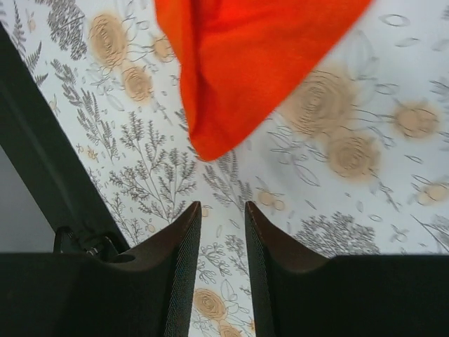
**A puck slides from the floral cloth at x=345, y=165 horizontally toward the left border of the image. Will it go over the image's central vertical line?**
yes

**If the floral cloth at x=345, y=165 is the target, which direction of camera turn would worsen the aim, left or right?**
left

